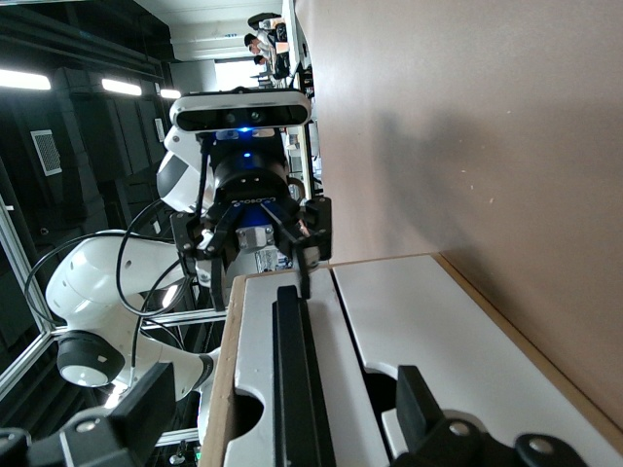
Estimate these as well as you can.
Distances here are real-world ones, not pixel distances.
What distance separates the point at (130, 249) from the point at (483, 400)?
The real-world distance between the point at (130, 249) and the point at (483, 400) is approximately 51.3 centimeters.
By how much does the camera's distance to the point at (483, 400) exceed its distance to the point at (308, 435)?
The depth gap between the point at (308, 435) and the farther point at (483, 400) is 4.6 centimeters.
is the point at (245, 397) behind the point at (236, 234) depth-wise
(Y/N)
N
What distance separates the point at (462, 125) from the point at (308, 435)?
The point at (462, 125) and the point at (308, 435) sit about 25.9 centimeters from each other.
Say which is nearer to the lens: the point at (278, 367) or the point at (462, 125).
The nearer to the camera, of the point at (278, 367) and the point at (462, 125), is the point at (278, 367).
